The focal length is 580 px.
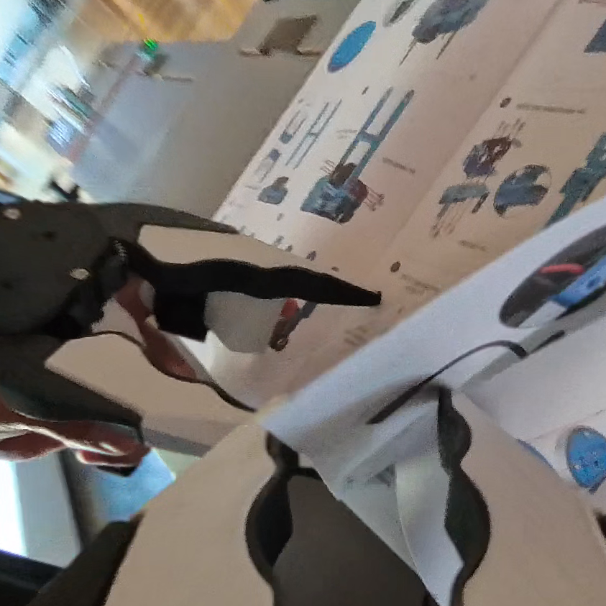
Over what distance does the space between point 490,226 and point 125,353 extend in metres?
0.15

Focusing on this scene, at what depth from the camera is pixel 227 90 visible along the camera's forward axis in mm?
1845

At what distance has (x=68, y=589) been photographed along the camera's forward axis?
0.08 meters

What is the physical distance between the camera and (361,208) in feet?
1.05

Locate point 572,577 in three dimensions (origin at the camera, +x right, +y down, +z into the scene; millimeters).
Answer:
(38, 38, 70)

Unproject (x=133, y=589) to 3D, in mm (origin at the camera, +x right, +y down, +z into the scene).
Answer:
(-24, 40, 76)

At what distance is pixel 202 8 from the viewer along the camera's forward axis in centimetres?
557.0

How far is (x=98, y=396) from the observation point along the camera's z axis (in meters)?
0.20

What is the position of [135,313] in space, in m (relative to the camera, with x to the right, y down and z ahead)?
(-0.072, 0.009, 0.274)

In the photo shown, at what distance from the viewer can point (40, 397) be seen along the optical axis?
0.20 m

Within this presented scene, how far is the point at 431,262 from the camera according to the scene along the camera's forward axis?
0.839ft

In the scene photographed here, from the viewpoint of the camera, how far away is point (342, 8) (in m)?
1.52

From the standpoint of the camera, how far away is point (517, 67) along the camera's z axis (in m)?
0.29
